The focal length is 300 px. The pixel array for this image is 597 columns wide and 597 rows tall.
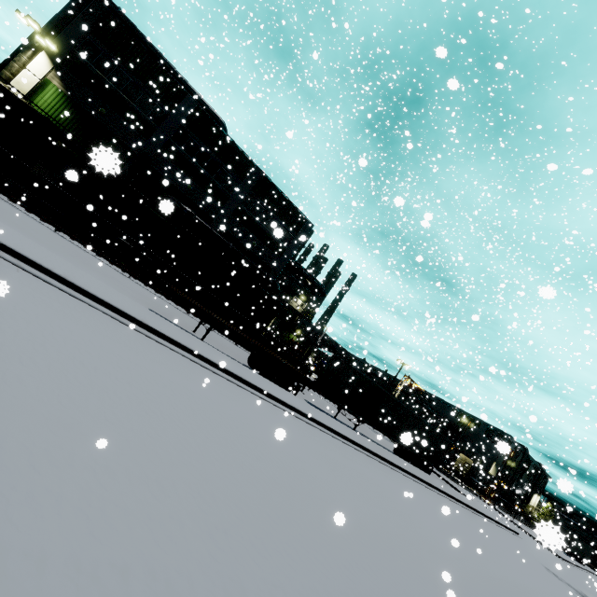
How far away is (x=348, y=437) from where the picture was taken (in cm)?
1540

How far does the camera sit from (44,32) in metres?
21.8

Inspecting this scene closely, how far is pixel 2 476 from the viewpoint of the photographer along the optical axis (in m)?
2.59

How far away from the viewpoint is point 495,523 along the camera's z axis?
83.6 feet

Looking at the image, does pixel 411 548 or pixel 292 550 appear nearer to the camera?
pixel 292 550

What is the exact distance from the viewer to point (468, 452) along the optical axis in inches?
2847

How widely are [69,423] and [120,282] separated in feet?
47.7

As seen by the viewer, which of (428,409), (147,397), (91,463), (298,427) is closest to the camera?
(91,463)

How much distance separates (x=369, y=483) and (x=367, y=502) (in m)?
2.39

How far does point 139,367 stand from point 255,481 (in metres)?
3.66

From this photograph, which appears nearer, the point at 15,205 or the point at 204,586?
the point at 204,586

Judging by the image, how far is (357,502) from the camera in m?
7.96

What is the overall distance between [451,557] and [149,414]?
9841mm

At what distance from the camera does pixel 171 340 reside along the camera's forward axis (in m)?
10.3

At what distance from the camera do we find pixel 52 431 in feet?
11.2

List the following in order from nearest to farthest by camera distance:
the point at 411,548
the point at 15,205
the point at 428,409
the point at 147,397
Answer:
the point at 147,397 < the point at 411,548 < the point at 15,205 < the point at 428,409

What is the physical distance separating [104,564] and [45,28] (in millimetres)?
33708

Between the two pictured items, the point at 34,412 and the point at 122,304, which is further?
the point at 122,304

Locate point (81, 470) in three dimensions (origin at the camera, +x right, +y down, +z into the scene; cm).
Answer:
(-230, 183, 317)

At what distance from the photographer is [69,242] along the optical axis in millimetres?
16281

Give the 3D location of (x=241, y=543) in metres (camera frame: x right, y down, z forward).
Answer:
(-0.71, 3.04, 3.70)

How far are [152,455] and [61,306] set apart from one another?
17.0 feet

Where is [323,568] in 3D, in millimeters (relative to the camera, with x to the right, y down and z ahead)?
(358, 3909, 4320)
